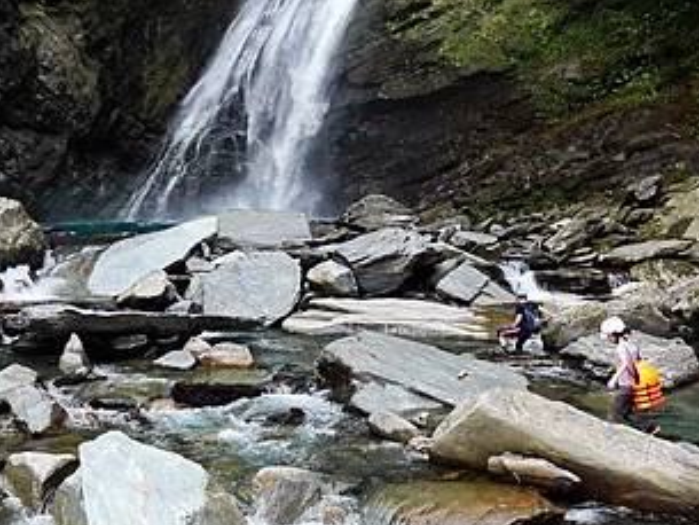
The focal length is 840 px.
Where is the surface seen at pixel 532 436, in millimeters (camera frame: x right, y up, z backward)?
(1184, -1150, -5734)

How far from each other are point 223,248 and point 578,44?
373 inches

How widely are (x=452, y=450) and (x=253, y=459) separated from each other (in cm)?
147

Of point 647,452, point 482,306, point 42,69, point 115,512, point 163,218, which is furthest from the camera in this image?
point 163,218

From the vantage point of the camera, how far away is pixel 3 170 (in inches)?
641

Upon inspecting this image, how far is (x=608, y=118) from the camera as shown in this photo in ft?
58.6

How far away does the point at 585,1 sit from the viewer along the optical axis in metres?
19.0

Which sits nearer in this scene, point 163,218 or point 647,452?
point 647,452

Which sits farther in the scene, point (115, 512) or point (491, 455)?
point (491, 455)

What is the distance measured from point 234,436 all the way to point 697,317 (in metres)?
6.15

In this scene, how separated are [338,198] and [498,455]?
13.9 metres

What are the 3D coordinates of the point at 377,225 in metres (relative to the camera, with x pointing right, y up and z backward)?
(0.47, 0.68, -16.05)

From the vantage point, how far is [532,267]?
14.2 meters

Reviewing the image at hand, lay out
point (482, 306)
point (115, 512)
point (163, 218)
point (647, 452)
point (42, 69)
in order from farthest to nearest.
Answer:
point (163, 218), point (42, 69), point (482, 306), point (647, 452), point (115, 512)

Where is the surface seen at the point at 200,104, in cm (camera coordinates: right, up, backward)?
(-376, 397, -2096)

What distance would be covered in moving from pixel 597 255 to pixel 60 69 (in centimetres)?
1086

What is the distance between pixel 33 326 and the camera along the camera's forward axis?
9.16m

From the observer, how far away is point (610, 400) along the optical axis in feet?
26.3

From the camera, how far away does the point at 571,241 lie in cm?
1445

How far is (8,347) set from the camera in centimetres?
925

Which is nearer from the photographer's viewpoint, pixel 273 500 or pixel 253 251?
pixel 273 500

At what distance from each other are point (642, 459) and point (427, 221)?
1197cm

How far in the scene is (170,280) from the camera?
11.4 meters
